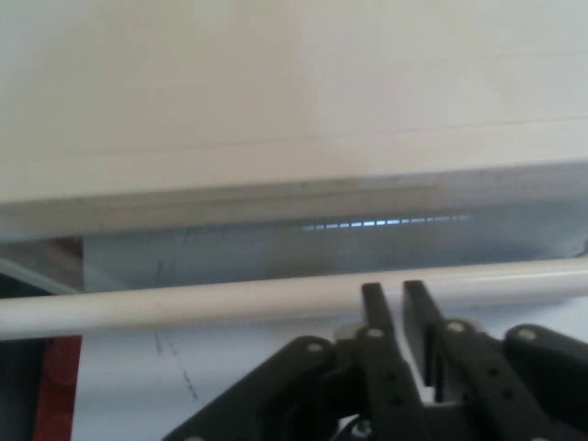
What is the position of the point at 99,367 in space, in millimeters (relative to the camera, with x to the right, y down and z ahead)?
(-175, 132, 503)

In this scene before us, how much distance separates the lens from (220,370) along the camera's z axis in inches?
19.78

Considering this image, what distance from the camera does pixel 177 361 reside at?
0.51 m

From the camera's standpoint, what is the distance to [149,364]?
1.652 ft

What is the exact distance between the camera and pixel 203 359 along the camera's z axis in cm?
50.5

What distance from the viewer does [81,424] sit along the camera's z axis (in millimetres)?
487

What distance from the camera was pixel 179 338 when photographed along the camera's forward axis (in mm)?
510

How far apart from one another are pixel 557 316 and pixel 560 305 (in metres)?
0.01

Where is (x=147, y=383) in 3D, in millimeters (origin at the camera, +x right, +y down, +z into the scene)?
(-131, 146, 499)

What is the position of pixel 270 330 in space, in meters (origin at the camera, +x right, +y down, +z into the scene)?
(-0.022, 0.102, 0.512)

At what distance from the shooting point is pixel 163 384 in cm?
49.9

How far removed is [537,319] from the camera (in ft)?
1.70

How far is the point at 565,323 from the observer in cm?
51.7
